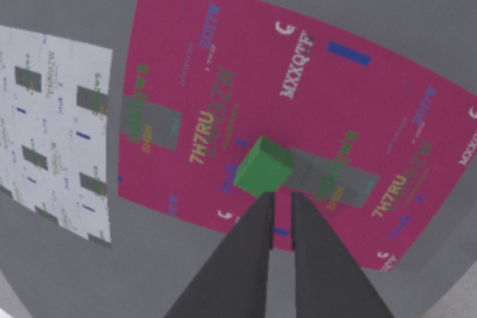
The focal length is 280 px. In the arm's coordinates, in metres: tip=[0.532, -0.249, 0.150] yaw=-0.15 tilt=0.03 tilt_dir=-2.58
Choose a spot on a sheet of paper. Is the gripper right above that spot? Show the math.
Sheet of paper: pixel (31, 118)
Going straight down, the gripper lands at: (285, 138)
Gap right in the image ≈ -0.228 m
Gap up in the image ≈ 0.009 m
Image right, in the arm's axes = (cos(yaw), sin(yaw)) = (cos(-0.15), sin(-0.15)) = (0.989, -0.149)
Image up, in the arm's axes = (-sin(yaw), cos(yaw)) = (0.149, 0.989)
Move = gap right · image right + gap up · image up = -0.228 · (0.989, -0.149) + 0.009 · (0.149, 0.989) = (-0.224, 0.043) m
Goal = tip + move = (0.532, -0.249) + (-0.224, 0.043) = (0.308, -0.206) m
Length of the move = √((-0.224)² + 0.043²) = 0.228 m
Lined up (within 0.02 m)? 0.228 ≥ 0.02, so no
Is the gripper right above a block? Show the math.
Block: pixel (264, 168)
Going straight down, the gripper lands at: (285, 138)
Gap right in the image ≈ -0.011 m
Gap up in the image ≈ -0.008 m
Image right, in the arm's axes = (cos(yaw), sin(yaw)) = (cos(-0.15), sin(-0.15)) = (0.989, -0.149)
Image up, in the arm's axes = (-sin(yaw), cos(yaw)) = (0.149, 0.989)
Move = gap right · image right + gap up · image up = -0.011 · (0.989, -0.149) + (-0.008) · (0.149, 0.989) = (-0.012, -0.006) m
Goal = tip + move = (0.532, -0.249) + (-0.012, -0.006) = (0.520, -0.255) m
Length of the move = √((-0.012)² + (-0.006)²) = 0.013 m
Lined up (within 0.02 m)? 0.013 < 0.02, so yes
